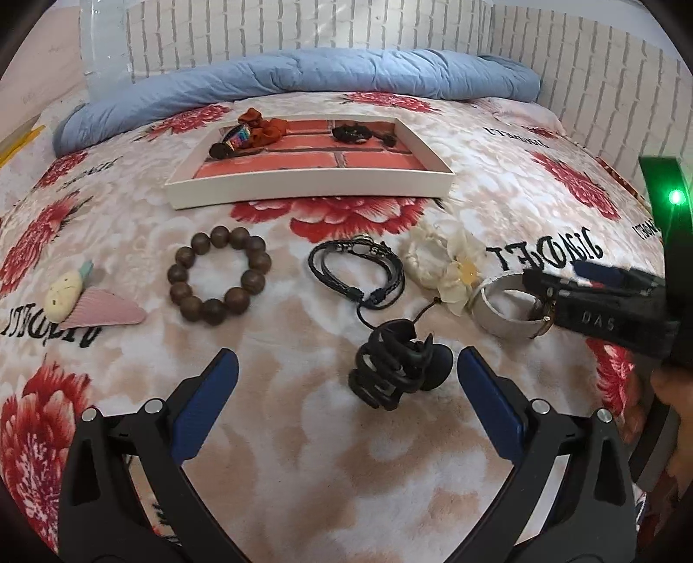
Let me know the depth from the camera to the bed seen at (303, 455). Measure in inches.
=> Depth: 4.6 inches.
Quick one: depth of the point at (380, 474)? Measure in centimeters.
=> 10.9 centimeters.
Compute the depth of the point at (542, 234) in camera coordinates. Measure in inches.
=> Maybe 10.5 inches.
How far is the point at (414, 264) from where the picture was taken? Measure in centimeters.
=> The camera is 20.7 centimeters from the point at (414, 264).
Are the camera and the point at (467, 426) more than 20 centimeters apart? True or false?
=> False
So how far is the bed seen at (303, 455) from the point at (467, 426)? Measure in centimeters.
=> The distance is about 9.1 centimeters.
